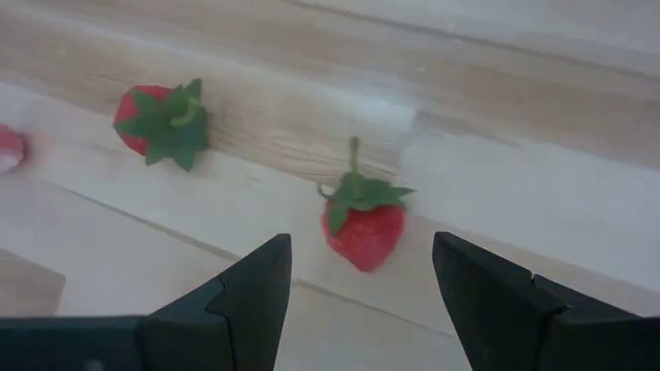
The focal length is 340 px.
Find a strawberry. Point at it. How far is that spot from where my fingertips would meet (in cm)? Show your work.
Where the fingertips would meet: at (364, 244), depth ~ 10.9 cm
Strawberry: at (363, 217), depth ~ 13.5 cm
Ahead = object depth - fingertip depth = 13.5 - 10.9 = 2.6 cm
Right of the fingertips ~ 0.2 cm
Down from the fingertips ~ -0.6 cm
Total distance = sqrt(ahead**2 + right**2 + down**2) = sqrt(2.6**2 + 0.2**2 + (-0.6)**2) = 2.7 cm
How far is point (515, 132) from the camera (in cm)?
14.0
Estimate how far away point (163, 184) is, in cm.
16.9
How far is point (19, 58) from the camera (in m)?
0.188
